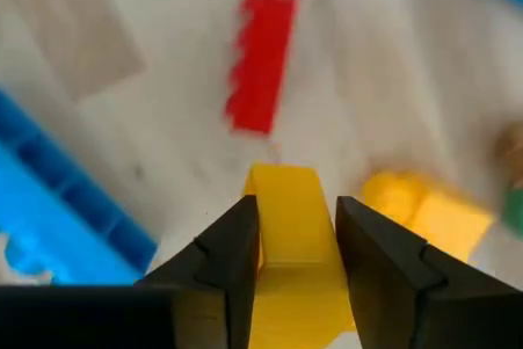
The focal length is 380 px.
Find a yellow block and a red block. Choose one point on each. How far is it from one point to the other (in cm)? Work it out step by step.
Yellow block: pixel (290, 239), depth ≈ 9.1 cm
Red block: pixel (262, 58), depth ≈ 16.4 cm
Difference across the image ≈ 6.2 cm
Depth difference = 16.4 - 9.1 = 7.3 cm
Distance = √(difference across the image² + depth difference²) = √(6.2² + 7.3²) = 9.6 cm
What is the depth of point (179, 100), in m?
0.20
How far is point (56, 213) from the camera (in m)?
0.19
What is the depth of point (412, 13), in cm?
18.5
